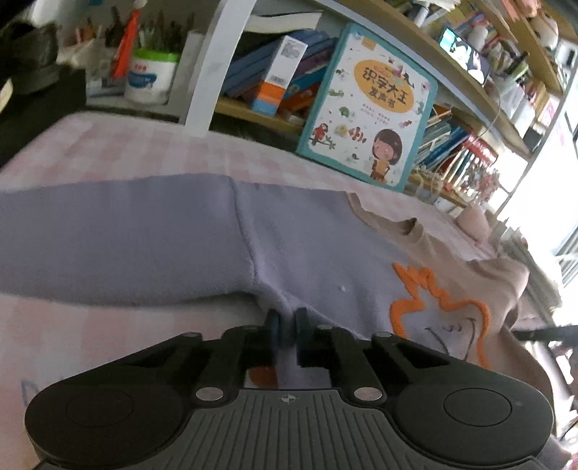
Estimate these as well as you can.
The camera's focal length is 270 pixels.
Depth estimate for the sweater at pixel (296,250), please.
In camera coordinates, the sweater at pixel (296,250) has a depth of 0.218 m.
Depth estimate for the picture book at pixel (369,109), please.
In camera coordinates, the picture book at pixel (369,109) has a depth of 0.431 m.
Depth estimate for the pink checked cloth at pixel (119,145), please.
In camera coordinates, the pink checked cloth at pixel (119,145) has a depth of 0.255 m.
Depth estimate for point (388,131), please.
In camera coordinates, point (388,131) has a depth of 0.459 m.
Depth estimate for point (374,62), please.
In camera coordinates, point (374,62) has a depth of 0.394 m.
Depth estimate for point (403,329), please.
In camera coordinates, point (403,329) has a depth of 0.197 m.
